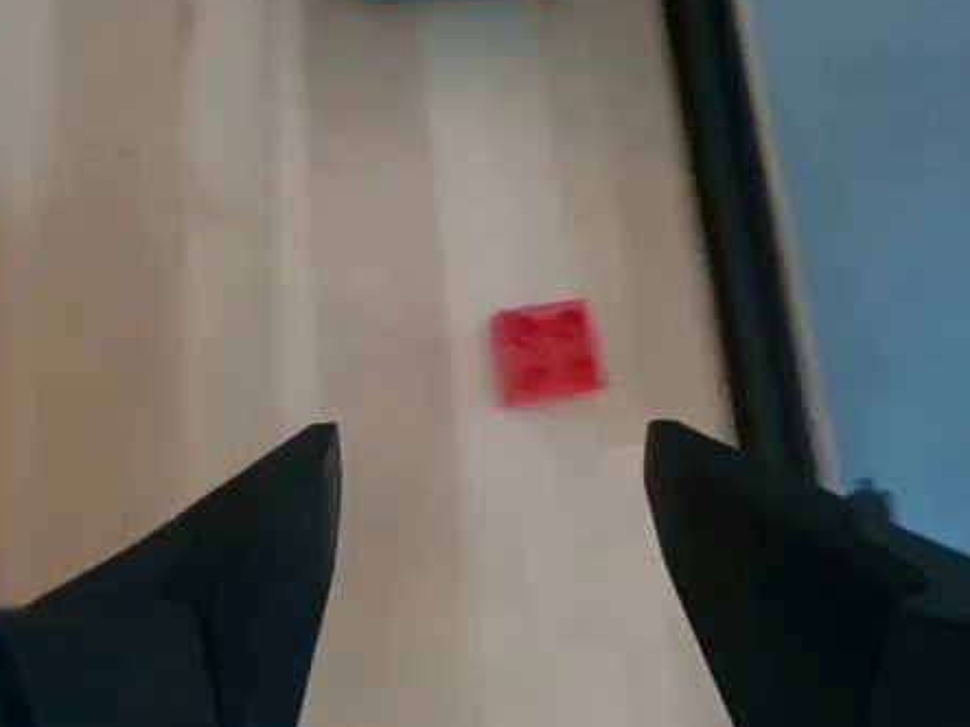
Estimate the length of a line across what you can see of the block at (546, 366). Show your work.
Actual size ~ 3.3 cm
Opposite edges: (537, 306), (552, 401)
Size in the image = sqrt((552 - 537)**2 + (401 - 306)**2) = 96 px
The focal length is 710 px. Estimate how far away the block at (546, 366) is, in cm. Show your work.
Distance = focal length * actual size / size in the image = 710 * 3.3 / 96 = 24.4 cm
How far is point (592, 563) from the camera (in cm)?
24.9
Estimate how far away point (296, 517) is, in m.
0.079
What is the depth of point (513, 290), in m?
0.267
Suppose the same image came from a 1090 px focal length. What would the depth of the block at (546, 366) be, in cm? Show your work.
Distance = focal length * actual size / size in the image = 1090 * 3.3 / 96 = 37.5 cm
